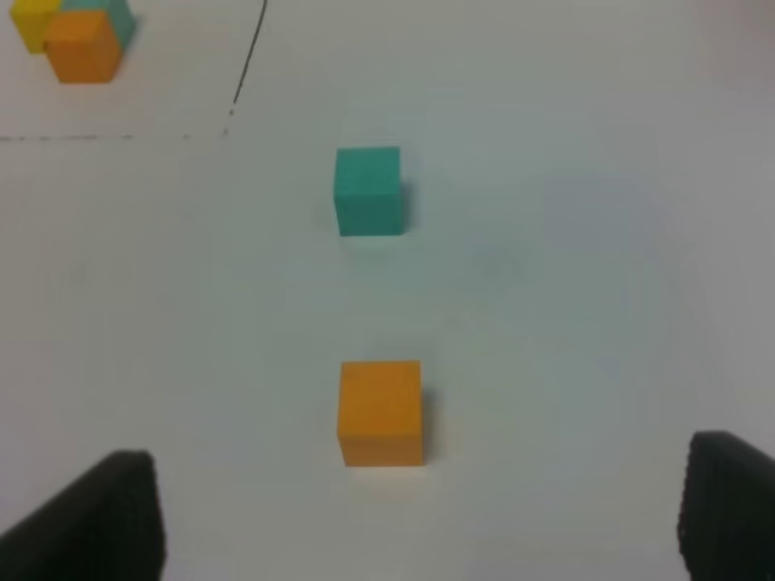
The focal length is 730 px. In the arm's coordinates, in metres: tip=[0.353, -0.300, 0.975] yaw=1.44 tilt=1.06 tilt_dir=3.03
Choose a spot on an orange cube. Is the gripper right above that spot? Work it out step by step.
Orange cube: at (382, 413)
Where the gripper would land: below the picture
Offset right in the picture ≈ -0.014 m
Offset up in the picture ≈ 0.122 m
Picture right, in the arm's axes = (cos(yaw), sin(yaw)) = (cos(1.44), sin(1.44)) = (0.130, 0.991)
Picture up, in the arm's axes = (-sin(yaw), cos(yaw)) = (-0.991, 0.130)
Move = offset right × picture right + offset up × picture up = -0.014 × (0.130, 0.991) + 0.122 × (-0.991, 0.130) = (-0.123, 0.002) m
Target = tip + move = (0.353, -0.300) + (-0.123, 0.002) = (0.230, -0.298) m
Length of the move = √((-0.123)² + 0.002²) = 0.123 m
Lined up (within 0.02 m)? 0.123 ≥ 0.02, so no
